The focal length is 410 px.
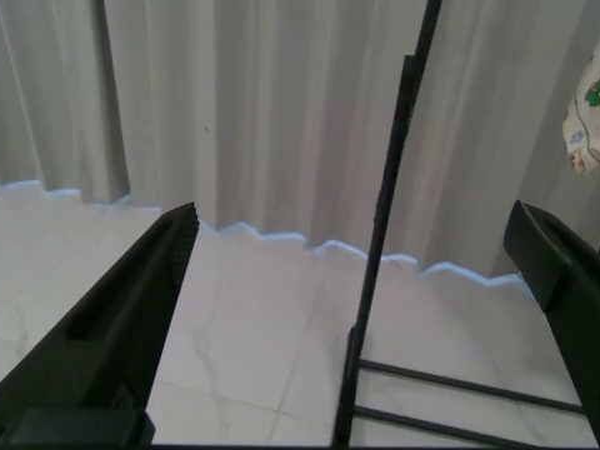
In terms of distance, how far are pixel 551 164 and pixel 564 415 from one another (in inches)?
26.64

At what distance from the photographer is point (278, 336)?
43.35 inches

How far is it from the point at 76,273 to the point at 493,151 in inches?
50.52

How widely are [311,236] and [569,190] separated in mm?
811

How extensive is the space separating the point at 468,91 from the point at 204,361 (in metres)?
0.995

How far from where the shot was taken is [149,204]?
5.051 ft

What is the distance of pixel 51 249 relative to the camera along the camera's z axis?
1311 millimetres

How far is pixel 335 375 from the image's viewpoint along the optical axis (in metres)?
1.010

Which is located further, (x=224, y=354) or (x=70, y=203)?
(x=70, y=203)

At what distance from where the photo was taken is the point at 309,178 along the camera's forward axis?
4.335 ft

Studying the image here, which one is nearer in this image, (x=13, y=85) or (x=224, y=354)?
(x=224, y=354)

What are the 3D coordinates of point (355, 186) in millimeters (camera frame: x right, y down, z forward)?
(185, -125, 1343)

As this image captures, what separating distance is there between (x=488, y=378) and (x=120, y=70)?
4.577ft

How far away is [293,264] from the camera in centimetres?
134.1

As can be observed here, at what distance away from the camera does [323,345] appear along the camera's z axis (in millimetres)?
1086

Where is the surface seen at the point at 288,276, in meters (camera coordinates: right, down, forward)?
(-0.036, 0.164, 1.290)

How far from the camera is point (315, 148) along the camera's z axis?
4.152ft

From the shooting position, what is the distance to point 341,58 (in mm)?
1135

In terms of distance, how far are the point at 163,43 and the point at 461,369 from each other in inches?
49.00

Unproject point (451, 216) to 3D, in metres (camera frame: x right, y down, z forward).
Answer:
(0.493, -0.026, 1.301)

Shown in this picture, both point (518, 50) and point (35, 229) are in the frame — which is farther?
point (35, 229)
